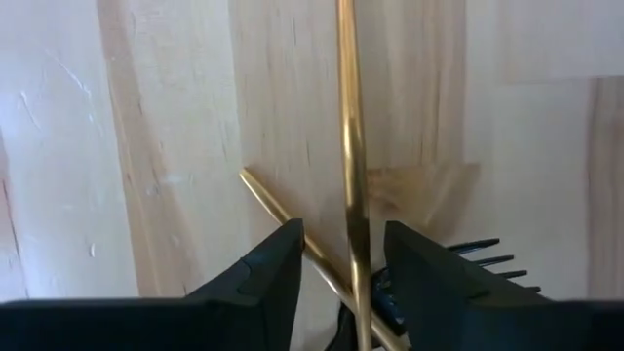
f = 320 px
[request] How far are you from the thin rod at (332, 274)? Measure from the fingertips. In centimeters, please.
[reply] 1.5 cm
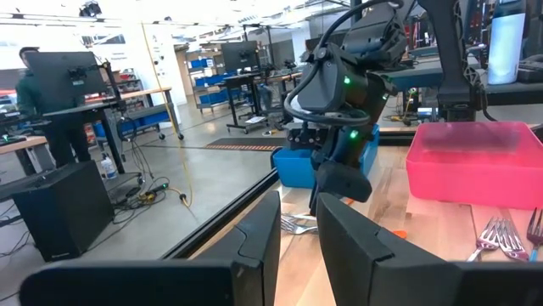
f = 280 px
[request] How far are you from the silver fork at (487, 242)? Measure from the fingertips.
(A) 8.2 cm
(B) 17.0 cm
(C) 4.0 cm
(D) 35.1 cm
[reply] D
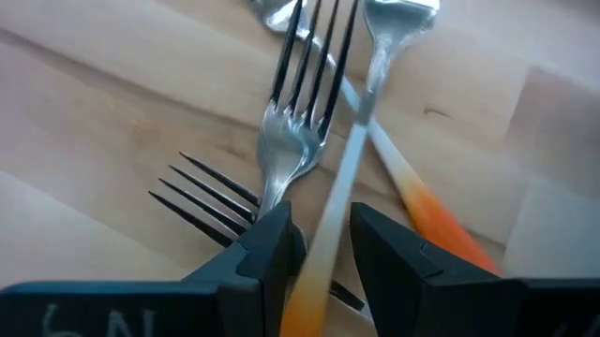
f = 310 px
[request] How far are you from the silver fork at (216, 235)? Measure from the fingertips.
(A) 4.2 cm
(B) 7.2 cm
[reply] A
